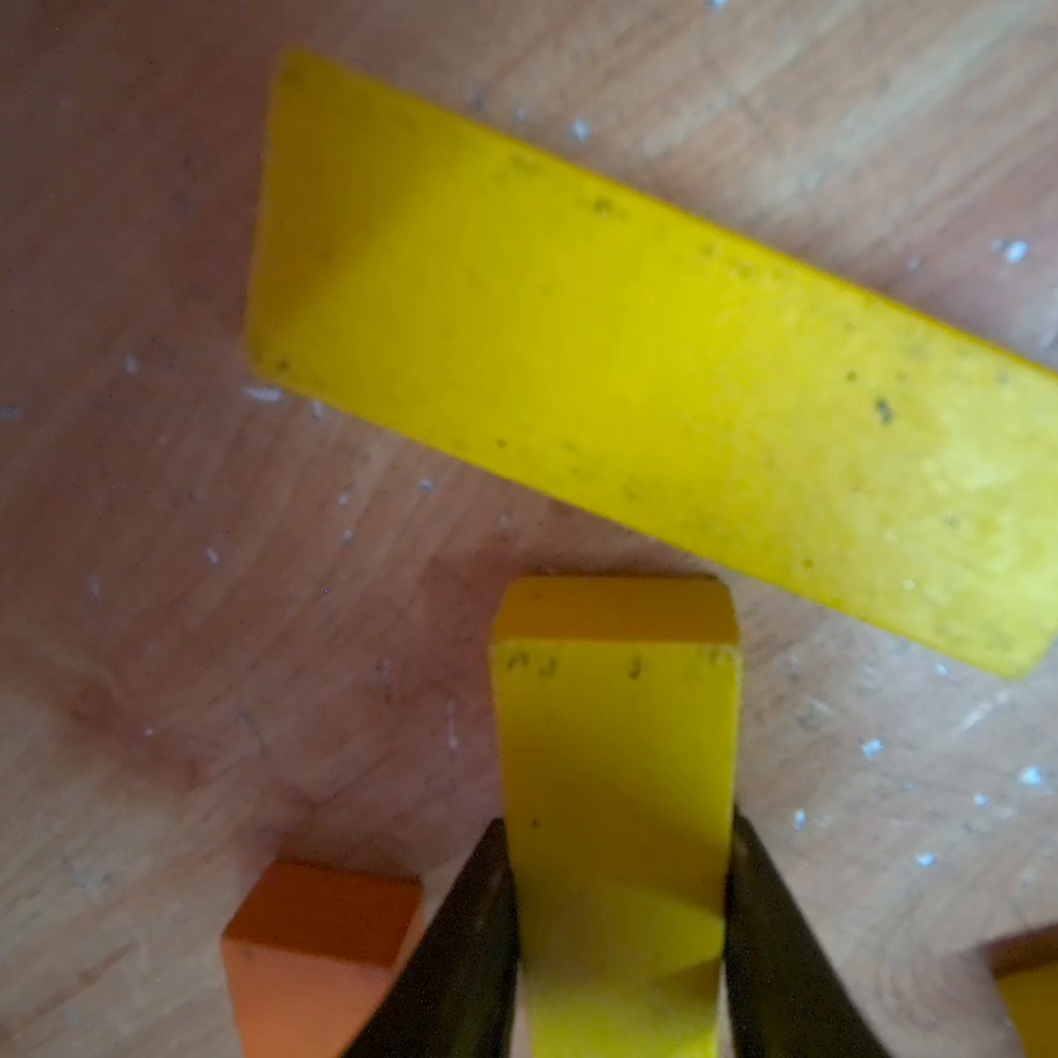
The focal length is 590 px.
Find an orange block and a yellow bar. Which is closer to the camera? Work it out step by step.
Orange block: pixel (321, 935), depth: about 9.4 cm
Yellow bar: pixel (615, 663), depth: about 6.7 cm
Comparison: 6.7 < 9.4
Closer: yellow bar
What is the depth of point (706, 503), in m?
0.07
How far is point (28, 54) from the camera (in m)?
0.07
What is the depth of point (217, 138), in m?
0.07
